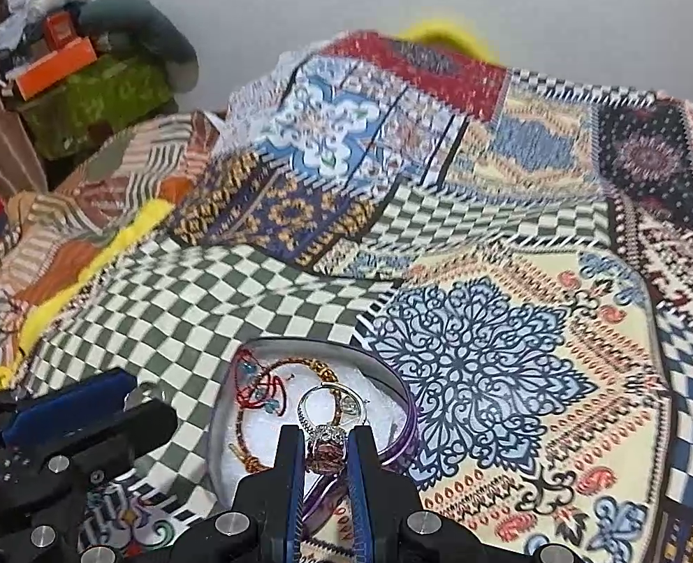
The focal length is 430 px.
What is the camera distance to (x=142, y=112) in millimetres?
1408

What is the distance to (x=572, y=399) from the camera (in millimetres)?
188

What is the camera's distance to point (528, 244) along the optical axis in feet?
0.96

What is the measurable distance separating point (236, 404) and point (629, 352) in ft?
0.68

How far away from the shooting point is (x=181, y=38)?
132.1cm

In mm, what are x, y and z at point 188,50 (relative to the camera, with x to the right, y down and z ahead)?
(-569, -892, 1389)

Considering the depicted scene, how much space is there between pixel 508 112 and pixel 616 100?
0.613ft

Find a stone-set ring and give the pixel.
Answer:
(327, 440)

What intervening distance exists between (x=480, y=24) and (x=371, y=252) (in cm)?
109.1

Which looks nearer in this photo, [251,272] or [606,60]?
[251,272]

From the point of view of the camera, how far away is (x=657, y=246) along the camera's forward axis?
0.951 ft

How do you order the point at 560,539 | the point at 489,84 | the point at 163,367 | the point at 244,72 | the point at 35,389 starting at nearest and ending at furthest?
1. the point at 560,539
2. the point at 163,367
3. the point at 35,389
4. the point at 489,84
5. the point at 244,72

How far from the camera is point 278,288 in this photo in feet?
1.01

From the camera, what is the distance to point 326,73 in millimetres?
484

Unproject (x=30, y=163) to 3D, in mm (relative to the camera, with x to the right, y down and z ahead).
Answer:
(-1247, -521, 1351)

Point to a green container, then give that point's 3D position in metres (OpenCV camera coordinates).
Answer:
[100,100], at (-0.818, -0.651, 1.215)

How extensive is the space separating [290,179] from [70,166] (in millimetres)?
1450

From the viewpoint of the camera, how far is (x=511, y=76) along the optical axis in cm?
60.4

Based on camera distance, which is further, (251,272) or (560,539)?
(251,272)
